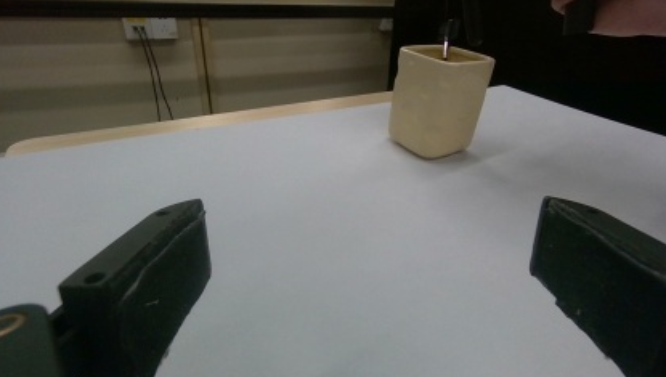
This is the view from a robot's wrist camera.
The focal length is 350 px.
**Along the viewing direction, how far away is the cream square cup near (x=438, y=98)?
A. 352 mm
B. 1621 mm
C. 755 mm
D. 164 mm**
A

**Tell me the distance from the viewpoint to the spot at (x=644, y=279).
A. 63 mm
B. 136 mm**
A

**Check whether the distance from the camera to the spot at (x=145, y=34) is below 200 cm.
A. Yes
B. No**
A

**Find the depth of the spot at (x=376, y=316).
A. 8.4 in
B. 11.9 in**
A

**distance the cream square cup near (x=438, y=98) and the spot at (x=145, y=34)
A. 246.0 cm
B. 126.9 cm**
B

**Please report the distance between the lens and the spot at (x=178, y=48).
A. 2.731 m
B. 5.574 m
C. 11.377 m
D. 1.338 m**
D

